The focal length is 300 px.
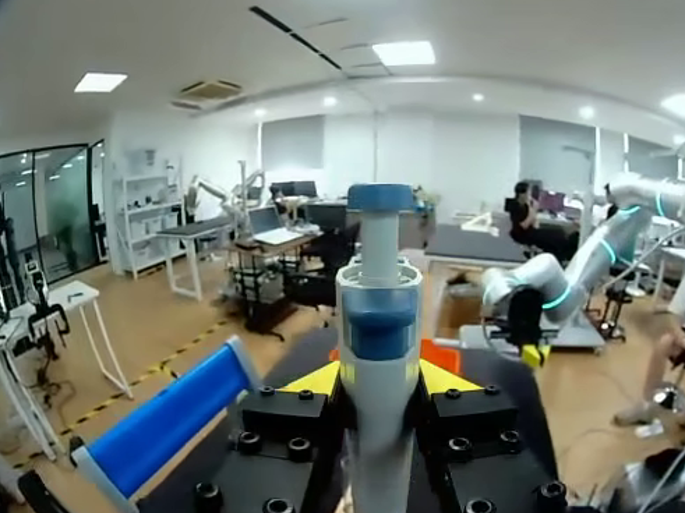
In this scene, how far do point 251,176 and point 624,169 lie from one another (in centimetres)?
646.3

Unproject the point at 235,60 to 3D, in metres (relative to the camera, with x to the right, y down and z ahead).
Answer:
(-1.260, -2.140, 2.610)

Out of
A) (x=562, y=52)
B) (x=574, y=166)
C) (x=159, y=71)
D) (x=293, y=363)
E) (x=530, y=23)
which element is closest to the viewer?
(x=293, y=363)

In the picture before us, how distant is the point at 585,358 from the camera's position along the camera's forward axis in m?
1.618

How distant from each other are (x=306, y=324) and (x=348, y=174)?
378.5cm

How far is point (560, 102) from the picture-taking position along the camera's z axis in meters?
2.988

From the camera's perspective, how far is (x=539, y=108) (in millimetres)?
3532

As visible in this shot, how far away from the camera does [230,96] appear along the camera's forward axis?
155.18 inches

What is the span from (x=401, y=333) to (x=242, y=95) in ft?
16.417

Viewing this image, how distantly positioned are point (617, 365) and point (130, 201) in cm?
608.0

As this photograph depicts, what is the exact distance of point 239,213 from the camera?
2.818 meters

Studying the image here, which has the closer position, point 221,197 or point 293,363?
point 293,363

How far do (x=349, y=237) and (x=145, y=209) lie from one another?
346.3cm

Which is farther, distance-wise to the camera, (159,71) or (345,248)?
(159,71)

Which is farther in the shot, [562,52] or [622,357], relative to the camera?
[562,52]

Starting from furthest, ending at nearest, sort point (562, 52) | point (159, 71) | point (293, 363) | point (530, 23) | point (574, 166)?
point (574, 166) → point (159, 71) → point (562, 52) → point (530, 23) → point (293, 363)

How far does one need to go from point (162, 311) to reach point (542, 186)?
5.976 m

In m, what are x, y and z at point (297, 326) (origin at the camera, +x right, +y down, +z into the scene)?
(-0.389, 0.601, 2.480)

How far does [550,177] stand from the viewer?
4.256 metres

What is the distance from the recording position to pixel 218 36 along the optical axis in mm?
1975

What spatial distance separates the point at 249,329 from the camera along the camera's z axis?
243.2 centimetres

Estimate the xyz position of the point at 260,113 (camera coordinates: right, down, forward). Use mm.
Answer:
(-1624, -2681, 5022)

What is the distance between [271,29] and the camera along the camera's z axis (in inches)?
79.58
